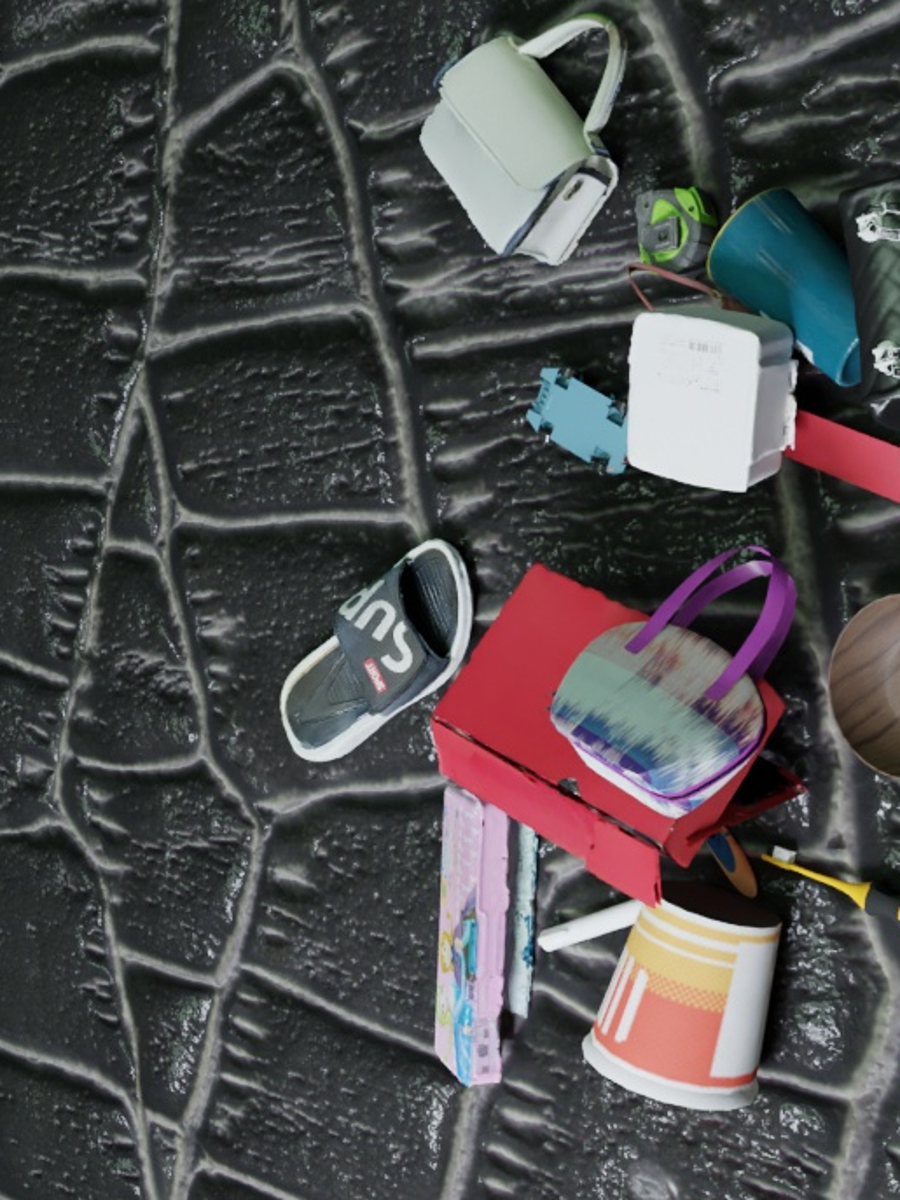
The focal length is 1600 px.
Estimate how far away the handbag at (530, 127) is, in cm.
118.2
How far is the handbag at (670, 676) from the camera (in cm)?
99.2
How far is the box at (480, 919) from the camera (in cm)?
127.7
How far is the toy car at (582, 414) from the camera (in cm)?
119.0
